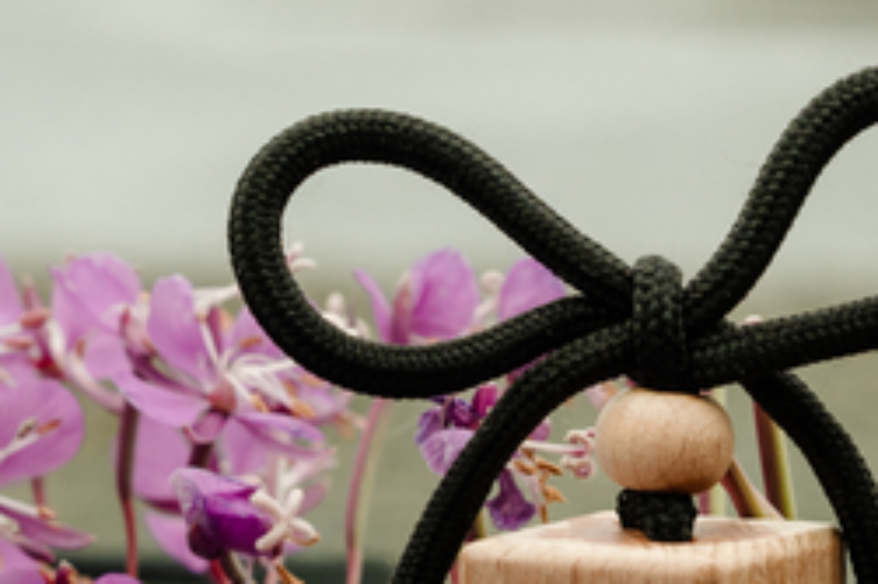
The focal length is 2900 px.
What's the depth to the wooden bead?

0.214 m

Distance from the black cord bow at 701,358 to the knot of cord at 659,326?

0.004 m

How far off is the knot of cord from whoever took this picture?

0.215 m

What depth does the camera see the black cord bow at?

0.216 m

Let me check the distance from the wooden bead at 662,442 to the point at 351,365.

0.024 m

